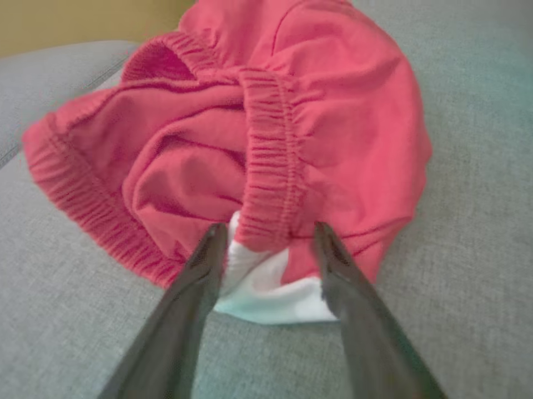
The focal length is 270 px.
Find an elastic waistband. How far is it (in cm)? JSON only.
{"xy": [270, 183], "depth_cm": 9.2}
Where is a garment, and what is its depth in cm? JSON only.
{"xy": [336, 100], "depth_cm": 10.2}
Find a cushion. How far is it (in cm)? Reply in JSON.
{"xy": [497, 233], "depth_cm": 11.5}
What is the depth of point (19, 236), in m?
0.17
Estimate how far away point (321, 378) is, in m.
0.09
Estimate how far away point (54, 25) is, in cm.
70.7
